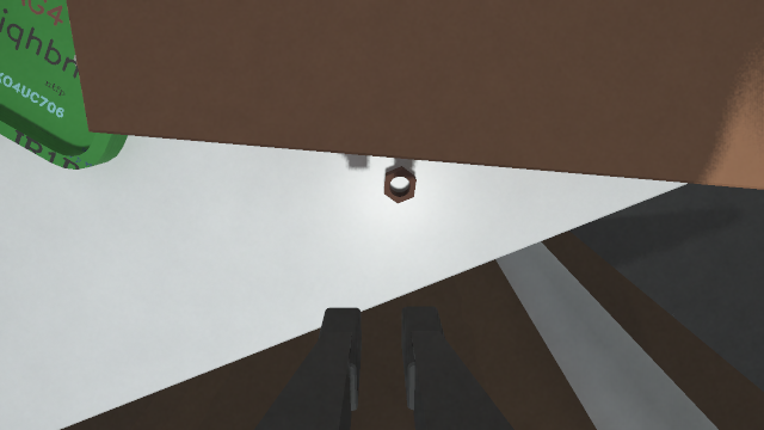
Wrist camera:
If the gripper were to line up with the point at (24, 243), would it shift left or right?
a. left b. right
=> a
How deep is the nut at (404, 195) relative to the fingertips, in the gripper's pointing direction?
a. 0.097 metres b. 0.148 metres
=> a
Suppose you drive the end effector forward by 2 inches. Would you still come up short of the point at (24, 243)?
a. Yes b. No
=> a
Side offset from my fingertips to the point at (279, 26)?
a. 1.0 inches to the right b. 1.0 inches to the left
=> b
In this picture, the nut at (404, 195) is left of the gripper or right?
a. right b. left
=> a
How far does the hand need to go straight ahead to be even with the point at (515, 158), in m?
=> 0.005 metres.
